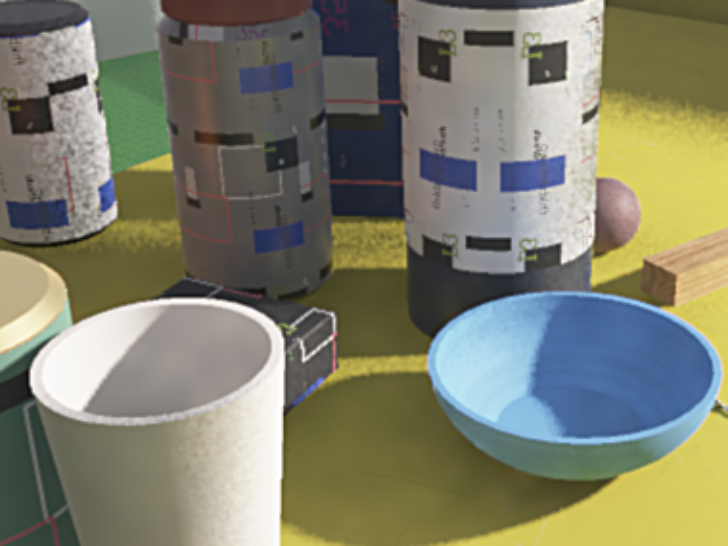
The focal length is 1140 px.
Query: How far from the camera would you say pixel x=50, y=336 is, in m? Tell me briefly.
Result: Depth: 0.331 m.
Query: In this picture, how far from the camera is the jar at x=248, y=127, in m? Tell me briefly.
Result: Depth: 0.510 m.
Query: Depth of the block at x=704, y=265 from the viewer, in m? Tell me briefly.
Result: 0.539 m from the camera.
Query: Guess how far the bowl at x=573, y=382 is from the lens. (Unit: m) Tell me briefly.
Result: Estimated at 0.473 m.
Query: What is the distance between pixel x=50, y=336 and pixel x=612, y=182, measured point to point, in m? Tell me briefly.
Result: About 0.336 m apart.
